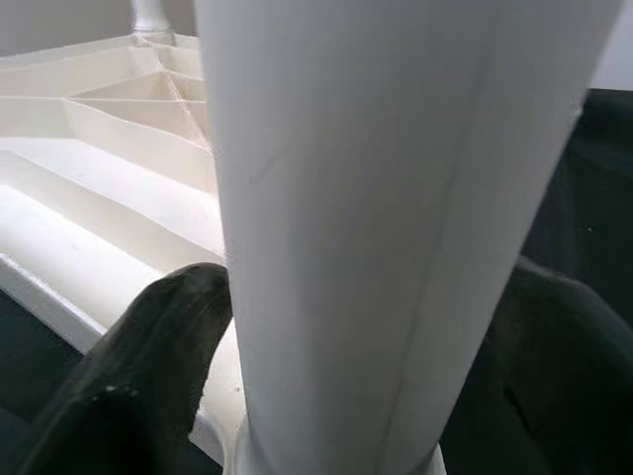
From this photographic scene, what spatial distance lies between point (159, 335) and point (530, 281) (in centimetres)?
6.5

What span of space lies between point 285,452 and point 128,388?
31 millimetres

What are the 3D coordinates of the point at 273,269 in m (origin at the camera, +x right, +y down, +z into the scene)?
(-0.006, 0.005, 0.054)

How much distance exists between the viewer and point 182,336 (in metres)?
0.066

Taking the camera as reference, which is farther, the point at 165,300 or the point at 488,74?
the point at 165,300

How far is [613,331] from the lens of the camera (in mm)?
62

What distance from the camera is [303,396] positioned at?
6.1cm

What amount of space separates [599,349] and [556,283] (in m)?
0.013

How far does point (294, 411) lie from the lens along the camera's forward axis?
0.064 meters

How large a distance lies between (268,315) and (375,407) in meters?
0.021

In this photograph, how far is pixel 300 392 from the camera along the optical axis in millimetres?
61

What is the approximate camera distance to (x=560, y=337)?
67 millimetres

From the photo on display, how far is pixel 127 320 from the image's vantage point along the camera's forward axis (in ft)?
0.211

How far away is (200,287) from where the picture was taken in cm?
7.5

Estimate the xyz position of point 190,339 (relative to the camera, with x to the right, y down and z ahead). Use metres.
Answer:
(-0.021, 0.018, 0.068)

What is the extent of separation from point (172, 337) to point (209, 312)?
0.011m

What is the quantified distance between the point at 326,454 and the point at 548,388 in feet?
0.127

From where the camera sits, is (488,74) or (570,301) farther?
(570,301)

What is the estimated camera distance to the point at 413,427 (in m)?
0.064

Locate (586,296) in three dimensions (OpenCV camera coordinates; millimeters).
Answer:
(46, 11, 68)
